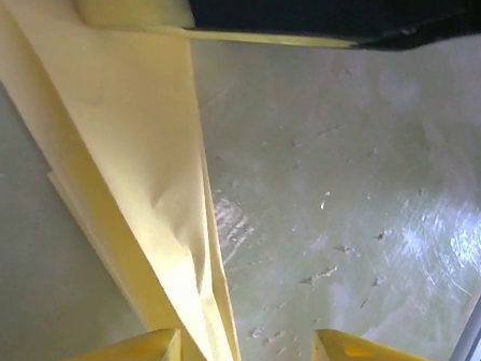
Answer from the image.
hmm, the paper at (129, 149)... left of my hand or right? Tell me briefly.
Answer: From the hand's current position, the paper at (129, 149) is to the left.
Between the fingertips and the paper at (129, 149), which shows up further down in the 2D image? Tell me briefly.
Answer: In the 2D image, the fingertips appear further down.
